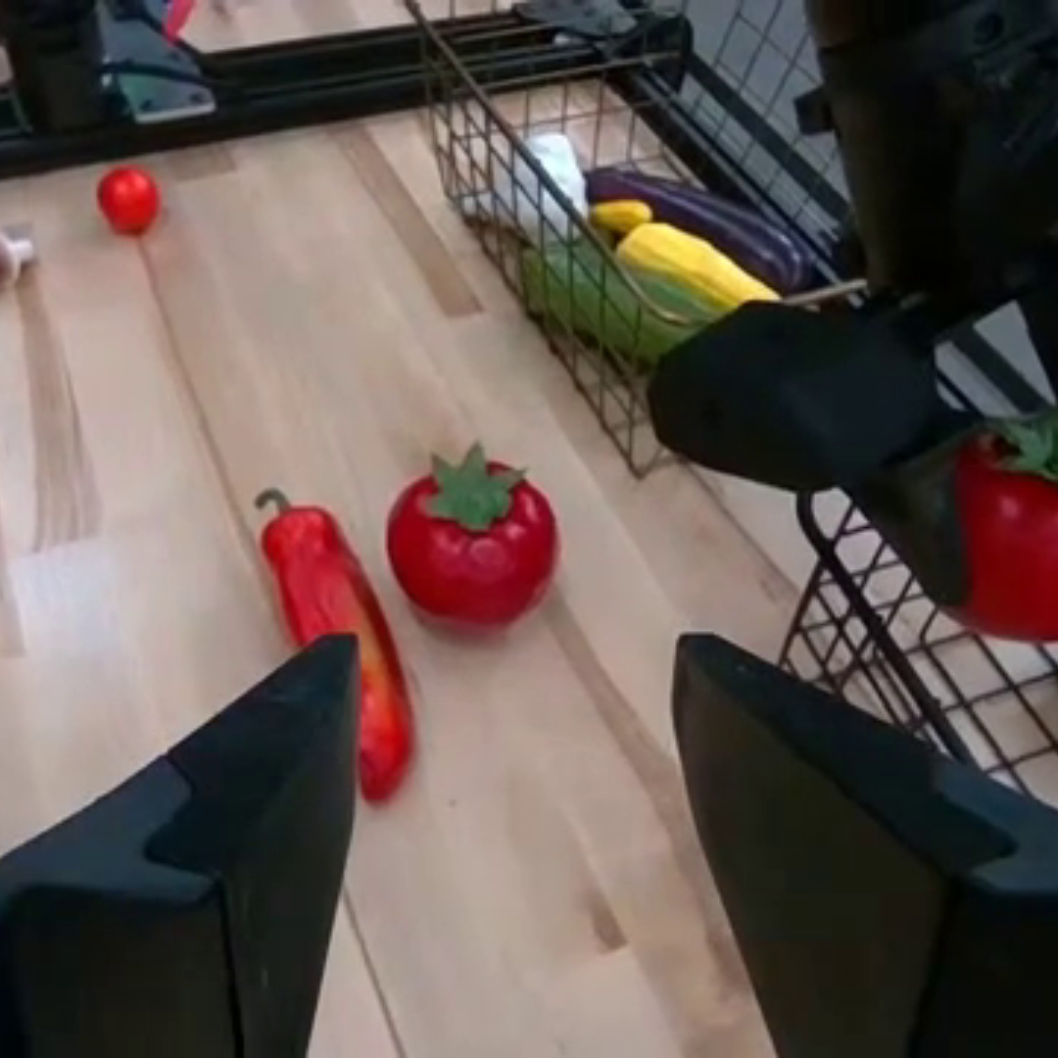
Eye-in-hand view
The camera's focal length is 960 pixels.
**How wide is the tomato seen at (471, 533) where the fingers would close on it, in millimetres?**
around 67 mm

